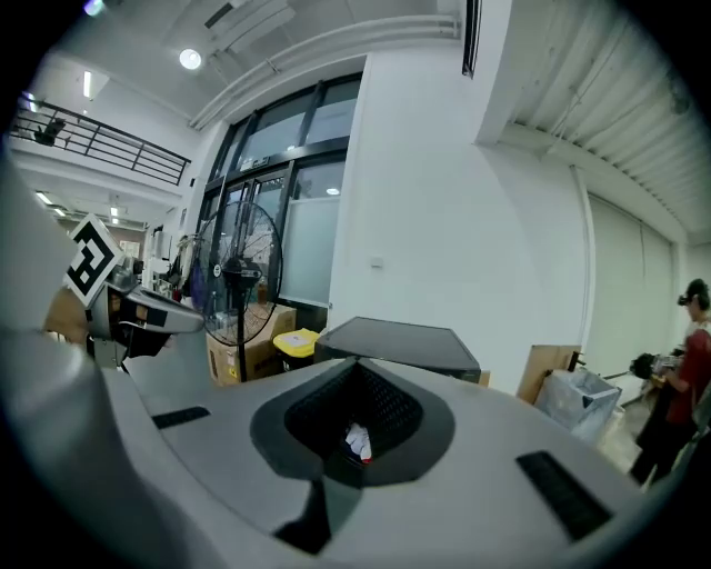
am i right that the spot at pixel (271, 195) is further from camera than the spot at pixel (378, 240)
Options: Yes | No
=> Yes
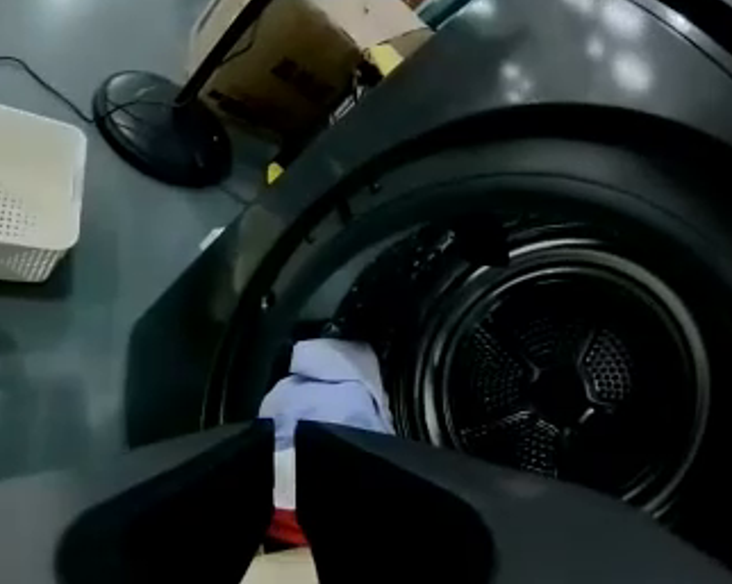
am i right that the spot at pixel (189, 12) is further from camera than the spot at pixel (78, 214)
Options: No | Yes
=> Yes
